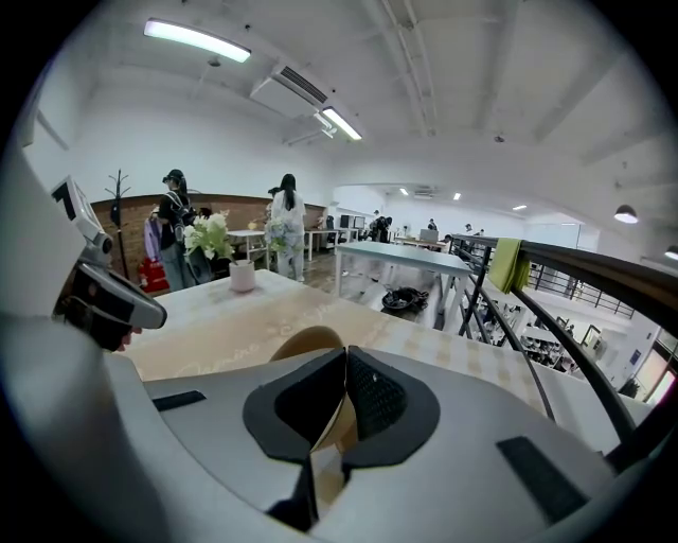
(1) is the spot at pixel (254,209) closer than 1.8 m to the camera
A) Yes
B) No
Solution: B)
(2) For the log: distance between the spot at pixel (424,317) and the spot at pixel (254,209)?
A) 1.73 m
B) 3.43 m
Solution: B)
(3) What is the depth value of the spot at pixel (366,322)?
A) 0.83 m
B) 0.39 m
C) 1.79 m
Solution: B)
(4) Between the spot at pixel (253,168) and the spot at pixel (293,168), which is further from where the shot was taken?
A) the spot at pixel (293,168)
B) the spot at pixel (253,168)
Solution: A)
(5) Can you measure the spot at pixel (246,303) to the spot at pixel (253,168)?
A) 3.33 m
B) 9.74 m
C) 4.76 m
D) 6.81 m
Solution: A)
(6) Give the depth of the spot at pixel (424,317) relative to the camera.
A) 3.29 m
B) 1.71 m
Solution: B)
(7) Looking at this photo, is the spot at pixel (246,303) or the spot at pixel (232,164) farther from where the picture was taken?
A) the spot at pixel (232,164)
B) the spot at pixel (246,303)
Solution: A)
